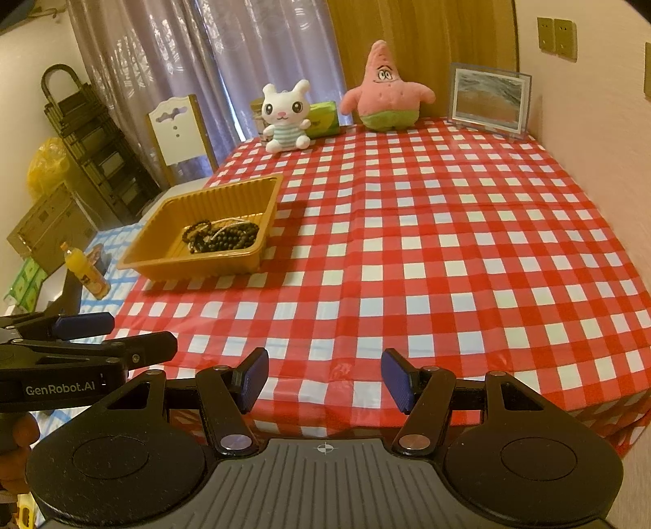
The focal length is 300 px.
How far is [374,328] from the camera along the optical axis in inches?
13.22

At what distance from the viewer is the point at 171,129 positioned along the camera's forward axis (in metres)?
1.44

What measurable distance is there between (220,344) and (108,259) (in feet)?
3.87

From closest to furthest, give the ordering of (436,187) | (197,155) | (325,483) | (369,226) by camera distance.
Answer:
(325,483)
(369,226)
(436,187)
(197,155)

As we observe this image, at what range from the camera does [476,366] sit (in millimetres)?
273

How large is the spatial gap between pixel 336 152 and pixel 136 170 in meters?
2.10

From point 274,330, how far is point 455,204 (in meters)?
0.35

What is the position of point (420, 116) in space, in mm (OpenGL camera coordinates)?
(276, 472, -751)

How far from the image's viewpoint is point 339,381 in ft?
0.98

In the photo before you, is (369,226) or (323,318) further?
(369,226)

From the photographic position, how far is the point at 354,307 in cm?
36.3

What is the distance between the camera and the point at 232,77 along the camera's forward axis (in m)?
1.44

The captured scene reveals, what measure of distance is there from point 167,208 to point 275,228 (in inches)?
9.57

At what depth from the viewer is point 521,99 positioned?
0.51 m

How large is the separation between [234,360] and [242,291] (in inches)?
4.47

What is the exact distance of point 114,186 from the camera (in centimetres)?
178.4

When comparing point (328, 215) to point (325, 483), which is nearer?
point (325, 483)

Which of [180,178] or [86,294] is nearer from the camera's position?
[86,294]

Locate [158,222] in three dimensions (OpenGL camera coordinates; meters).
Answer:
(-0.324, 0.114, -0.524)

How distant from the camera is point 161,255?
517mm

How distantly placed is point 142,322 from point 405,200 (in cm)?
47.9

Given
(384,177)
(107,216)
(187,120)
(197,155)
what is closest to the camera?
(384,177)

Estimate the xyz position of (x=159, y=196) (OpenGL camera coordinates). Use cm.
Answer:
(-125.5, 64.3, -201.0)
